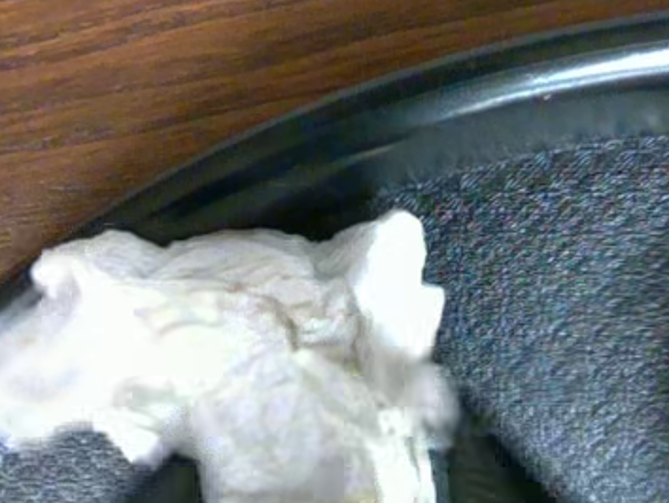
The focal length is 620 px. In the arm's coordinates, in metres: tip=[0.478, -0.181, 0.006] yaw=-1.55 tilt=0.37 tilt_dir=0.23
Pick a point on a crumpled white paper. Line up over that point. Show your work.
Crumpled white paper: at (250, 364)
Spot straight below the gripper: (339, 421)
Gap right in the image ≈ -0.010 m
Gap up in the image ≈ 0.014 m
Image right, in the arm's axes = (cos(yaw), sin(yaw)) = (cos(-1.55), sin(-1.55)) = (0.021, -1.000)
Image up, in the arm's axes = (-sin(yaw), cos(yaw)) = (1.000, 0.021)
Move = gap right · image right + gap up · image up = -0.010 · (0.021, -1.000) + 0.014 · (1.000, 0.021) = (0.014, 0.010) m
Goal = tip + move = (0.478, -0.181) + (0.014, 0.010) = (0.492, -0.171) m
Distance to move = √(0.014² + 0.010²) = 0.017 m
Lined up before moving (within 0.02 m)? 0.017 < 0.02, so yes
